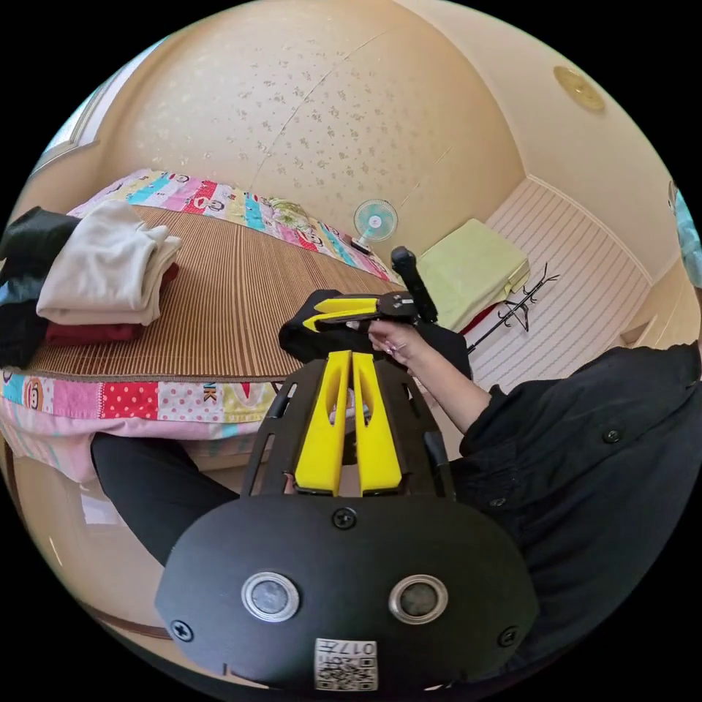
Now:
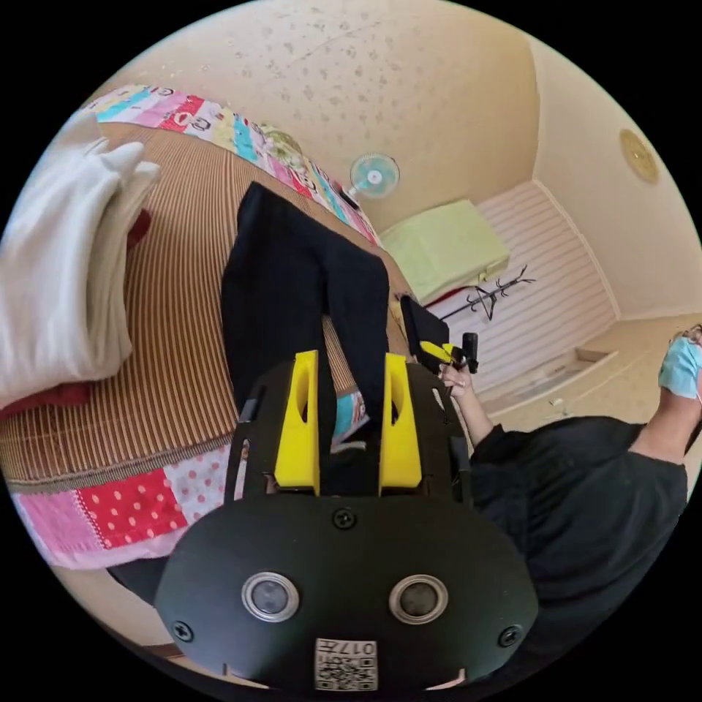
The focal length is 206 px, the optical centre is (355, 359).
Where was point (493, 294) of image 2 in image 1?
[523, 303]
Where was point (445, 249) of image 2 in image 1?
[464, 272]
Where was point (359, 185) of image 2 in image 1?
[366, 233]
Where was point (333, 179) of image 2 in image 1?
[343, 233]
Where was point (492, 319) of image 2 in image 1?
[530, 330]
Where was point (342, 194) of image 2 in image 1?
[352, 244]
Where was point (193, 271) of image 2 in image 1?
[210, 296]
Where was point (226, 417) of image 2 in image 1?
[210, 368]
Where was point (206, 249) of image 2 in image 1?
[220, 285]
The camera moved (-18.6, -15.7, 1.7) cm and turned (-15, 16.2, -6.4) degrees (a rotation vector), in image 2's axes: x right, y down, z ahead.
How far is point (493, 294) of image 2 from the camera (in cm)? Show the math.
In image 1: (523, 303)
Lens distortion: too large to triangulate
Estimated depth ≈ 184.3 cm
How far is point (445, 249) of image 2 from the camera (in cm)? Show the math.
In image 1: (464, 272)
Lens distortion: too large to triangulate
Estimated depth ≈ 174.9 cm
